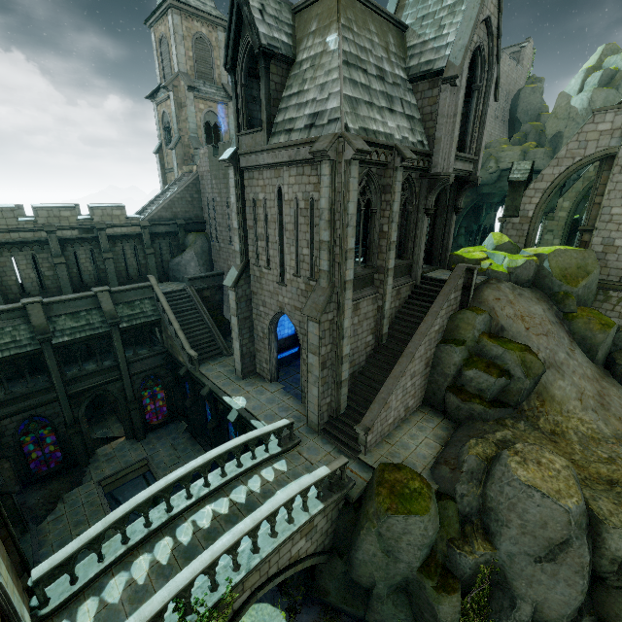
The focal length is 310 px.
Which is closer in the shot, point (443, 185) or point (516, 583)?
point (516, 583)

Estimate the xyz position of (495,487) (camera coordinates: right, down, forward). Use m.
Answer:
(6.33, 6.07, 10.70)

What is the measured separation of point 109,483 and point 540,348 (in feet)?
85.8

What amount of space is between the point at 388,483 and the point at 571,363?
11.3 metres

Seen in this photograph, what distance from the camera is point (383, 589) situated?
11.2m

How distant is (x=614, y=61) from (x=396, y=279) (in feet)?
122

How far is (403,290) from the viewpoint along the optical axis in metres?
17.2

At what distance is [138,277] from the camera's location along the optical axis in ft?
81.4

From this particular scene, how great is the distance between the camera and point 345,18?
41.1ft

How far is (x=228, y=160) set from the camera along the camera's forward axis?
15273mm

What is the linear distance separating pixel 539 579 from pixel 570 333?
11761 mm

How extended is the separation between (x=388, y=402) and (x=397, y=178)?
9.92m

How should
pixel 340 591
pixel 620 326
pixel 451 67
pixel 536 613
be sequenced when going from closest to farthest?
1. pixel 536 613
2. pixel 340 591
3. pixel 451 67
4. pixel 620 326

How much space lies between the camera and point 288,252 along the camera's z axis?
49.2 ft

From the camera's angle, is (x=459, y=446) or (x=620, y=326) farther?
(x=620, y=326)

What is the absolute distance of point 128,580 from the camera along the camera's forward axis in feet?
29.2

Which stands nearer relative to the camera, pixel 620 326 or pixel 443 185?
pixel 443 185

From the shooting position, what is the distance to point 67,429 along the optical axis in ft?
64.3

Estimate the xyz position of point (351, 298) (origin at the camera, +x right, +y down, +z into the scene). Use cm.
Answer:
(172, -52, 1323)

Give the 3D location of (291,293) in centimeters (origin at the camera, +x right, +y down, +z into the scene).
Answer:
(-100, -85, 1558)

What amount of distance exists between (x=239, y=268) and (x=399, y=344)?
954cm

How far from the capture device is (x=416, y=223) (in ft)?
55.2

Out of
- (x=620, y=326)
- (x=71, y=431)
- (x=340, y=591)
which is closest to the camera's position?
(x=340, y=591)
